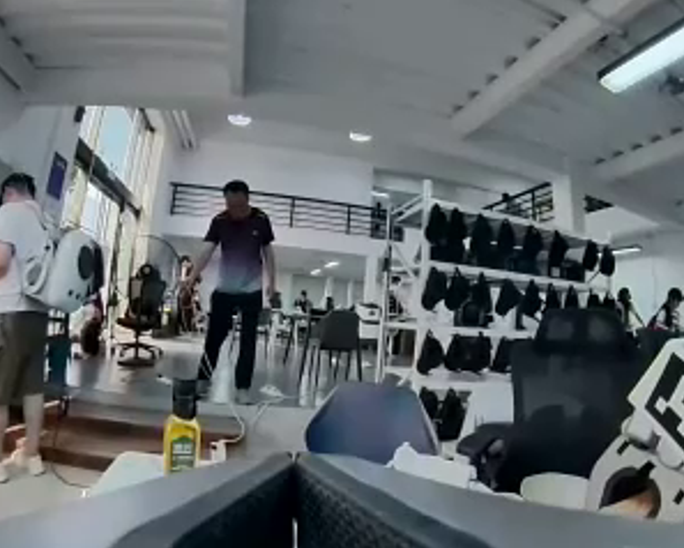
(1) Could you estimate how far the spot at (348, 275) is from the camera?
A) 10.78 m
B) 5.50 m
Solution: B
(2) dist the spot at (289, 113) to the spot at (404, 8)?
A) 1.17 m
B) 0.64 m
C) 0.35 m
D) 0.19 m
Solution: A
(3) Estimate the true distance between the spot at (164, 217) and the spot at (49, 51).
A) 3.81 m
B) 2.69 m
Solution: B
(4) Compared with the spot at (289, 113), is the spot at (404, 8) farther from the camera?
A) No
B) Yes
Solution: A
